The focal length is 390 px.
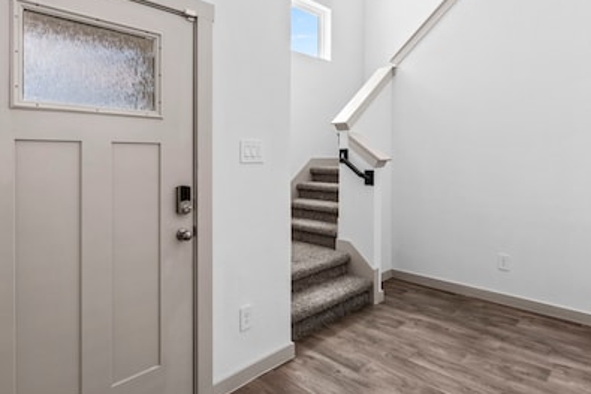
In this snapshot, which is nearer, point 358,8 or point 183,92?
point 183,92

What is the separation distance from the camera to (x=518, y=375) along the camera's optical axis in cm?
227

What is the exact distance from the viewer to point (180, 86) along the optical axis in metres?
1.89

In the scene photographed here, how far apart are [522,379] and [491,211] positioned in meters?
1.43

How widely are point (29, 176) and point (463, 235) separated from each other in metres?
3.16

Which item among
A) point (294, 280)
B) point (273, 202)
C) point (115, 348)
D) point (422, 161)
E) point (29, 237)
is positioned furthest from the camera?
point (422, 161)

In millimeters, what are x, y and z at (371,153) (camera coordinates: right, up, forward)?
(639, 371, 3210)

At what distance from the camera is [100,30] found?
165cm

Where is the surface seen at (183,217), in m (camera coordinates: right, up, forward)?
(-0.54, -0.09, 1.97)

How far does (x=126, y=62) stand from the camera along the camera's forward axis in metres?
1.73

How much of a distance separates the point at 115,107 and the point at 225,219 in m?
0.77

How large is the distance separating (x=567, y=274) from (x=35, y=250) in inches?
132

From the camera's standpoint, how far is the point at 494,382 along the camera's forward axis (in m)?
2.21

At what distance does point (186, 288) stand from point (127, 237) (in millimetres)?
397

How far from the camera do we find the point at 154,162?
6.10 feet

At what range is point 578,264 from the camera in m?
2.87

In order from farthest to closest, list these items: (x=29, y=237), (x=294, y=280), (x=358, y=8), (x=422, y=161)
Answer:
(x=358, y=8) → (x=422, y=161) → (x=294, y=280) → (x=29, y=237)

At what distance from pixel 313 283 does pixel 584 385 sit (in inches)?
70.1

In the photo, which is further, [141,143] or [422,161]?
[422,161]

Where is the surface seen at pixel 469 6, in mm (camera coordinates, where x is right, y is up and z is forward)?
(1534, 1680, 3228)

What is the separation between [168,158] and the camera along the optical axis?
189cm

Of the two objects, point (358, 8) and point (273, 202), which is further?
point (358, 8)

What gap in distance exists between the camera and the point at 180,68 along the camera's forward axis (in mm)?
1879
